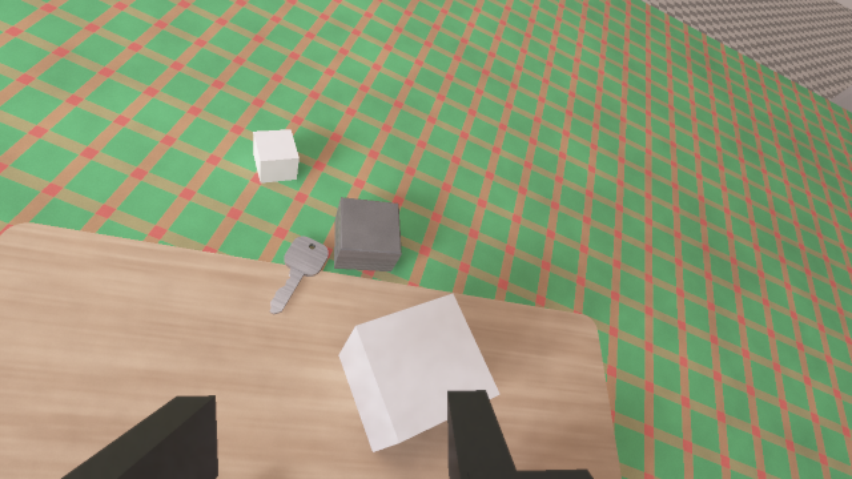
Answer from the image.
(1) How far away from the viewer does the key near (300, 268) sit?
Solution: That's 10.6 inches.
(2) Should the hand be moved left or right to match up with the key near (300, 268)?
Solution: My answer: left.
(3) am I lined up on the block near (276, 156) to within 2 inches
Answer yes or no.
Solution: no
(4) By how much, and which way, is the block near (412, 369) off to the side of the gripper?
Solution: For the block near (412, 369): 0.8 inches right.
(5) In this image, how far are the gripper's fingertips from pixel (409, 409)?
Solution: 3.1 inches away.
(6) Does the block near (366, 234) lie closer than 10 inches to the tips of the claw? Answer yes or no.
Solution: yes
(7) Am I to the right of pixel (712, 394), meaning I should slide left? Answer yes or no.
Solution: no
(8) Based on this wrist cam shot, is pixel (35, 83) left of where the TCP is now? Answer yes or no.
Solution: yes
